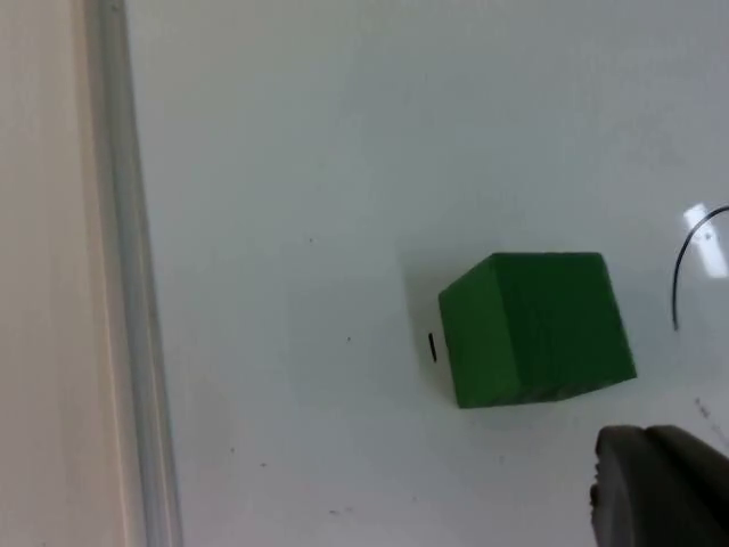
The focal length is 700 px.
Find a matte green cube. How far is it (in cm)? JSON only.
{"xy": [532, 325], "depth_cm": 24.4}
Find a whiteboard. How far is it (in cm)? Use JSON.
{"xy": [345, 150], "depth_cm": 31.0}
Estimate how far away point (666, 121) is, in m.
0.383
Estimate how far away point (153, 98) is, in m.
0.290
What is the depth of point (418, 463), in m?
0.269
